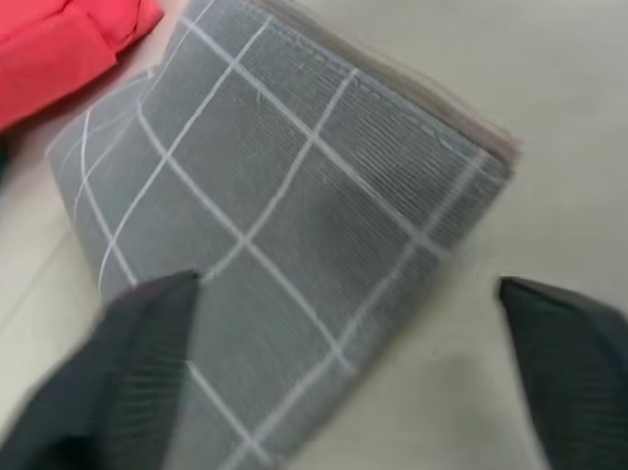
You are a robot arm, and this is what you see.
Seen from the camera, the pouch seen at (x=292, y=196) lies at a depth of 13.0 cm.
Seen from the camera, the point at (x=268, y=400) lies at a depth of 12.0 cm.
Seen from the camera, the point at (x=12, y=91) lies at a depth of 30.8 cm.
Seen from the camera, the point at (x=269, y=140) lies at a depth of 13.9 cm.
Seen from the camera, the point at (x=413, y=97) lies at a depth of 11.4 cm.
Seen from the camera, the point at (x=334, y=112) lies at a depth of 12.5 cm.
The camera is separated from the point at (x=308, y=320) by 12.2 cm.
